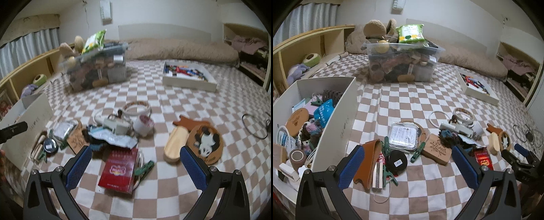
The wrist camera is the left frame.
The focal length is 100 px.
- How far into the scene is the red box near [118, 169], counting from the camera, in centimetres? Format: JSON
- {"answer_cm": 16.3}
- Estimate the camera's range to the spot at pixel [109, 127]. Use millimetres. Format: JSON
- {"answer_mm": 238}
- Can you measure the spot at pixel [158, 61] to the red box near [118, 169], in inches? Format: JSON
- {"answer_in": 33.9}
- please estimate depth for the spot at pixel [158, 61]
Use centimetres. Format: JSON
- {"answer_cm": 78.3}
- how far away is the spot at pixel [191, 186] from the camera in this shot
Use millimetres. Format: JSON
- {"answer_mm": 144}
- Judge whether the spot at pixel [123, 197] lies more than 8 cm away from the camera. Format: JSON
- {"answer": true}
